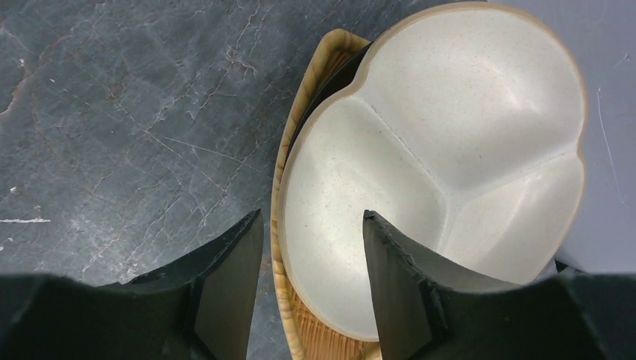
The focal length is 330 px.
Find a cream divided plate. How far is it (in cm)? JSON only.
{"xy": [440, 145], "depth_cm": 20.6}
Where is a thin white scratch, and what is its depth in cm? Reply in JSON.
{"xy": [36, 220], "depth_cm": 18.4}
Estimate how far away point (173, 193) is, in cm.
20.7
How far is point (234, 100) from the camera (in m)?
0.209
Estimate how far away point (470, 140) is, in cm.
20.8
